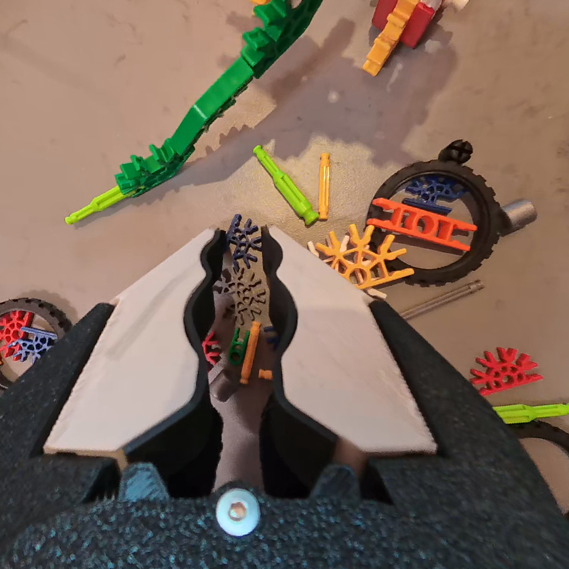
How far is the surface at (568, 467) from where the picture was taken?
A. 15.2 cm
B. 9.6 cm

A

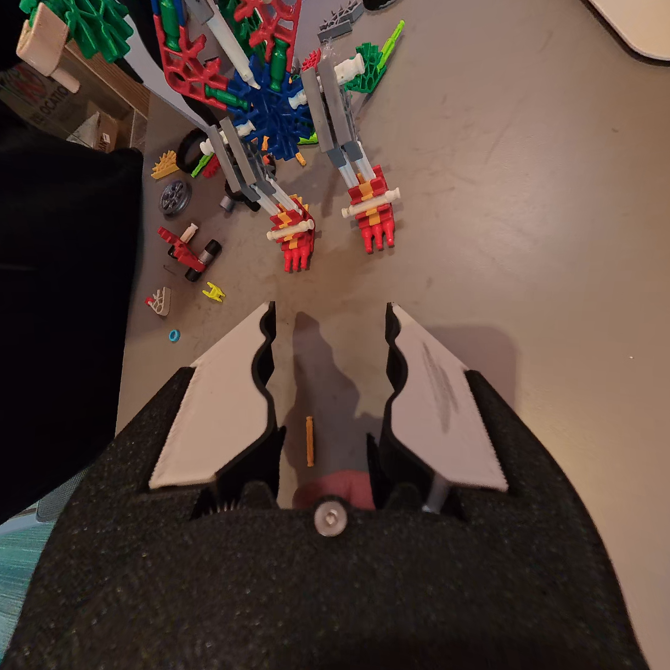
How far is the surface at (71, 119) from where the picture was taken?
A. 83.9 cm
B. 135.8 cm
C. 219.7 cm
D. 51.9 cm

C

